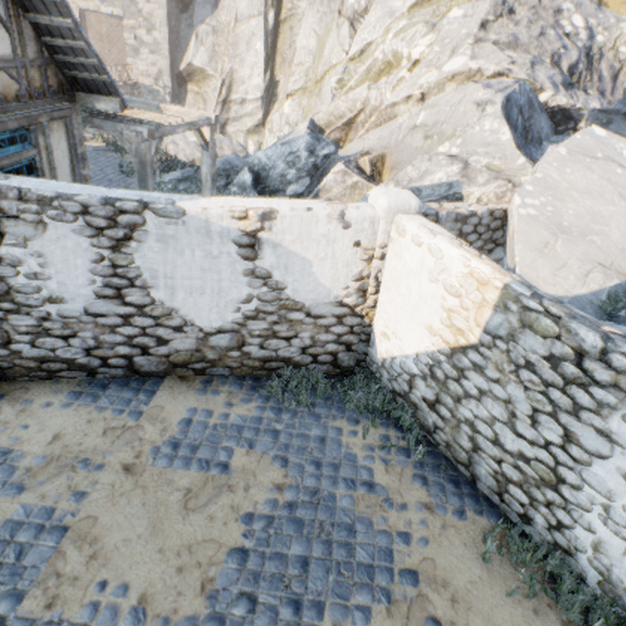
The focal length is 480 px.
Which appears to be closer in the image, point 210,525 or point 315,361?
point 210,525

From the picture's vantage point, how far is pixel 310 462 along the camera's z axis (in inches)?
264

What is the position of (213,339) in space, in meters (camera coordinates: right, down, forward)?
(-1.56, 0.45, 7.93)

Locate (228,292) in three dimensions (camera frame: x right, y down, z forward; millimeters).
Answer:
(-1252, -286, 7539)

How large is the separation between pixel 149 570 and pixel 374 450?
3.30 meters

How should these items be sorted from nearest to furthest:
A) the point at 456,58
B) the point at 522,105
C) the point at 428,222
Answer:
the point at 428,222
the point at 522,105
the point at 456,58

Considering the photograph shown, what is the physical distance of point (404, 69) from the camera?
15886mm

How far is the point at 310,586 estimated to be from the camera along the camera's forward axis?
5148 millimetres

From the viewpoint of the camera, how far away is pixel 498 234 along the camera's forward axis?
8.85 m

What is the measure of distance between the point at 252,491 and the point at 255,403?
5.73ft

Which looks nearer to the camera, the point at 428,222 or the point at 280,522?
the point at 280,522

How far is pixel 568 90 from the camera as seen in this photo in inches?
581

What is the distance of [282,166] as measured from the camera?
16.5m

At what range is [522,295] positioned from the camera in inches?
214

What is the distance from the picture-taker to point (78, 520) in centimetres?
571

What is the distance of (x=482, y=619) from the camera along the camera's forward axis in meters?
4.91

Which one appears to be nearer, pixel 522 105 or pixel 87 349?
pixel 87 349

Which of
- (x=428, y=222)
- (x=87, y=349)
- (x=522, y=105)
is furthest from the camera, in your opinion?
(x=522, y=105)

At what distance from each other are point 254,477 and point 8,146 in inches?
239

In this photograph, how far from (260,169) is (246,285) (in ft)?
33.1

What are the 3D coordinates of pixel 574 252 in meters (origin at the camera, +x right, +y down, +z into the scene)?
(3.97, -0.90, 6.88)

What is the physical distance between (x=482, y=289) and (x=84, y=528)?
217 inches

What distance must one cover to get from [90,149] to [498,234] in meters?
17.0
